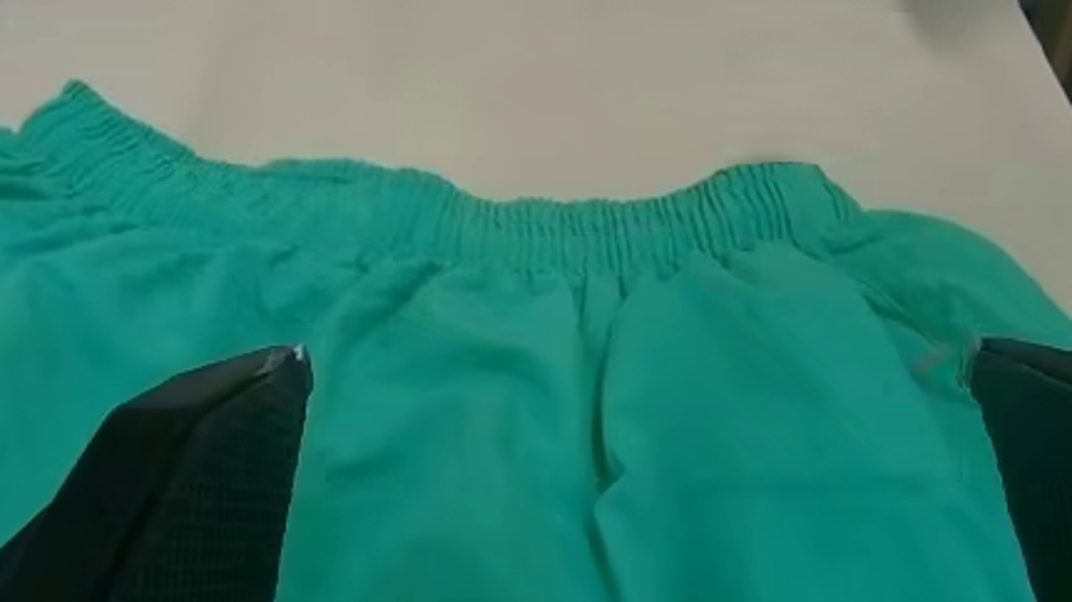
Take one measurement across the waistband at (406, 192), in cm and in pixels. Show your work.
True size ≈ 21.2 cm
Edges: (22, 149), (825, 239)
Apparent size = √((825 − 22)² + (239 − 149)²) = 808 px
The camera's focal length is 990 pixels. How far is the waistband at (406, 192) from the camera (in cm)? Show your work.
Depth = focal length × true size / apparent size = 990 × 21.2 / 808 = 26.0 cm
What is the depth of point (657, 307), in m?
0.21
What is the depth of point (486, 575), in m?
0.17
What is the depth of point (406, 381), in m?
0.21
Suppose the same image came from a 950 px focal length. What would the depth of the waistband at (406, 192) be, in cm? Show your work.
Depth = focal length × true size / apparent size = 950 × 21.2 / 808 = 24.9 cm
